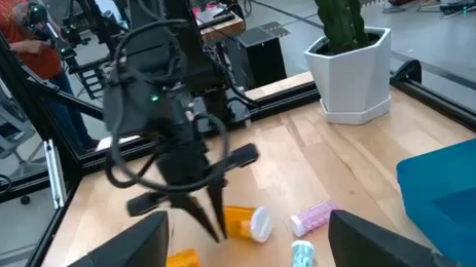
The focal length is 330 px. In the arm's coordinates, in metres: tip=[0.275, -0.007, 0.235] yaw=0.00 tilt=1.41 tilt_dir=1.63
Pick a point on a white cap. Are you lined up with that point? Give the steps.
White cap: pixel (260, 221)
Going straight down, the gripper lands: below the image
Offset right in the image ≈ -0.031 m
Offset up in the image ≈ 0.259 m
Image right, in the arm's axes = (cos(yaw), sin(yaw)) = (cos(0.00), sin(0.00)) = (1.000, 0.000)
Image up, in the arm's axes = (-sin(yaw), cos(yaw)) = (0.000, 1.000)
Move = offset right · image right + offset up · image up = -0.031 · (1.000, 0.000) + 0.259 · (0.000, 1.000) = (-0.031, 0.259) m
Goal = tip + move = (0.275, -0.007) + (-0.031, 0.259) = (0.244, 0.252) m
Length of the move = √((-0.031)² + 0.259²) = 0.261 m
Lined up (within 0.02 m)? 0.261 ≥ 0.02, so no
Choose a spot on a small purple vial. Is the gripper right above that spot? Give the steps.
Small purple vial: pixel (313, 219)
Going straight down, the gripper lands: below the image
Offset right in the image ≈ 0.036 m
Offset up in the image ≈ 0.255 m
Image right, in the arm's axes = (cos(yaw), sin(yaw)) = (cos(0.00), sin(0.00)) = (1.000, 0.000)
Image up, in the arm's axes = (-sin(yaw), cos(yaw)) = (0.000, 1.000)
Move = offset right · image right + offset up · image up = 0.036 · (1.000, 0.000) + 0.255 · (0.000, 1.000) = (0.036, 0.255) m
Goal = tip + move = (0.275, -0.007) + (0.036, 0.255) = (0.311, 0.248) m
Length of the move = √(0.036² + 0.255²) = 0.258 m
Lined up (within 0.02 m)? 0.258 ≥ 0.02, so no
